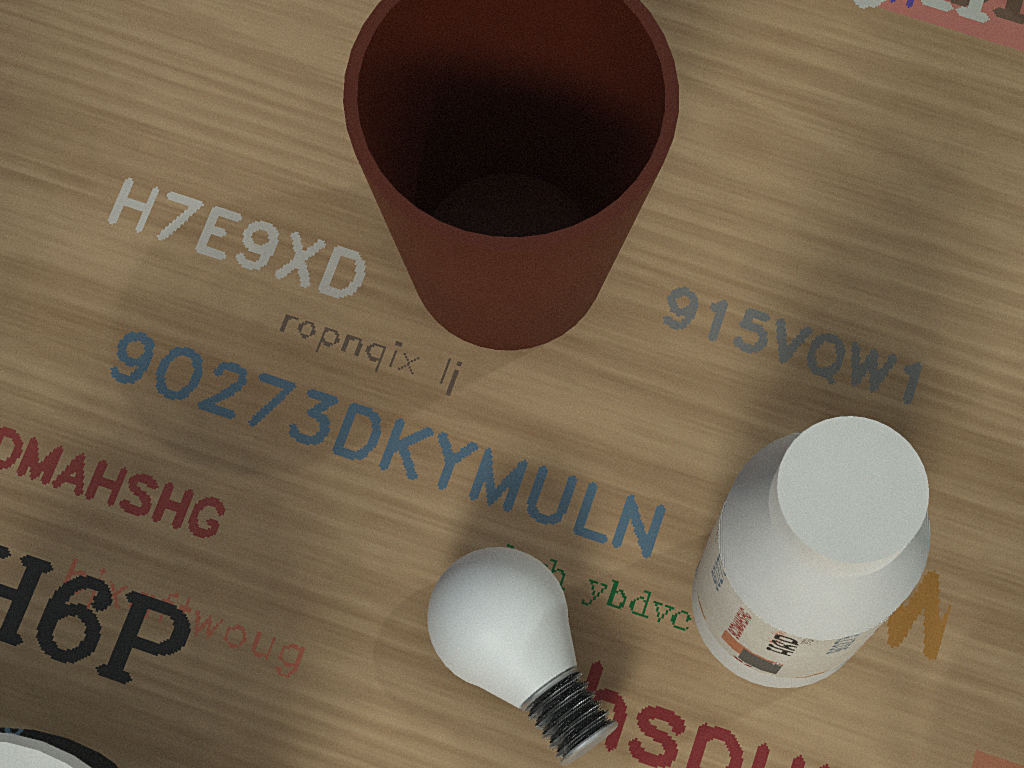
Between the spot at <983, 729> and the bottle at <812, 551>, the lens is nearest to the bottle at <812, 551>.
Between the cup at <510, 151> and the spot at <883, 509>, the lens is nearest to the spot at <883, 509>.
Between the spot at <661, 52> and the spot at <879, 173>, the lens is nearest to the spot at <661, 52>.
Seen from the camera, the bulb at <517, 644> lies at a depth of 47 cm.
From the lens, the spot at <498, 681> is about 48 cm away.
